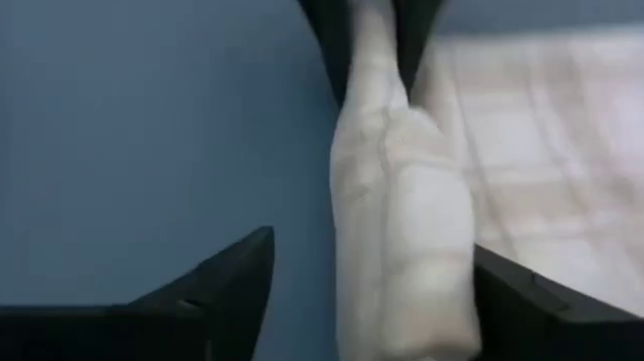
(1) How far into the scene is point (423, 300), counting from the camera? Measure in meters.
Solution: 0.076
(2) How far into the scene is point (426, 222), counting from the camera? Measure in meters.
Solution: 0.087
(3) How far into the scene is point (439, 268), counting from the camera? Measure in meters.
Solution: 0.080
